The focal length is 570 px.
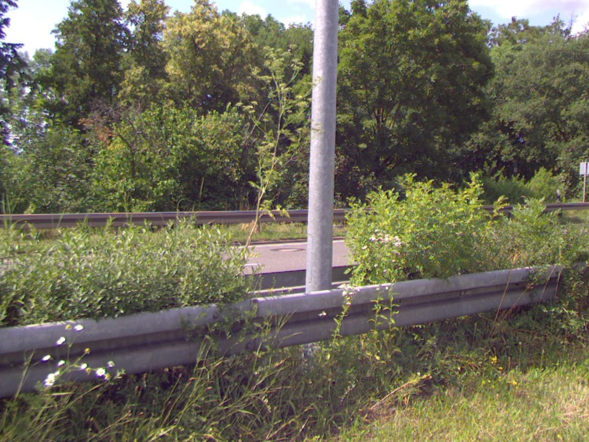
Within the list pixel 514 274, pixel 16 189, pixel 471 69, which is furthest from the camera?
pixel 471 69

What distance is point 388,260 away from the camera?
411cm

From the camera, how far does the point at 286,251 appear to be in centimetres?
1168

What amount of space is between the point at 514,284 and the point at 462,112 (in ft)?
63.8

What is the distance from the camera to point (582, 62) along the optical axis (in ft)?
106

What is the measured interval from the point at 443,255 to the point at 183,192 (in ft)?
51.0

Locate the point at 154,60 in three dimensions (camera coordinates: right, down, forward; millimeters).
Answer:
(-9753, -10733, 39164)

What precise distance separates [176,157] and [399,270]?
50.0ft

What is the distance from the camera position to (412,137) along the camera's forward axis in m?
23.0

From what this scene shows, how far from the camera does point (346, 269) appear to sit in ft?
14.3

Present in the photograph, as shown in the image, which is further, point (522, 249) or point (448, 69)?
point (448, 69)

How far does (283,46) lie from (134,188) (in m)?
16.3

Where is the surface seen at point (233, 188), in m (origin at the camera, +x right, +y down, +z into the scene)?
(-2.21, -1.13, 20.82)

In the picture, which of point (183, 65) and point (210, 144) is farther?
point (183, 65)

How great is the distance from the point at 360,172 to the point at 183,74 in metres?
17.6

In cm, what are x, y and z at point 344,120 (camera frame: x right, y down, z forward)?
(175, -345, 2032)

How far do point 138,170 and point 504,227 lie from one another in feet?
58.3

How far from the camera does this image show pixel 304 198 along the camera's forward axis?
11.9ft

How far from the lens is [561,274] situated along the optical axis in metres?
4.91

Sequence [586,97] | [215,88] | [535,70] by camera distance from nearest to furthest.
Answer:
1. [586,97]
2. [535,70]
3. [215,88]

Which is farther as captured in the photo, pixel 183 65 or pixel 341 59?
pixel 183 65

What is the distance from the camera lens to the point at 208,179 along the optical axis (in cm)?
1950

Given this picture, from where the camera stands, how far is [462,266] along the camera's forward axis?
13.9 feet
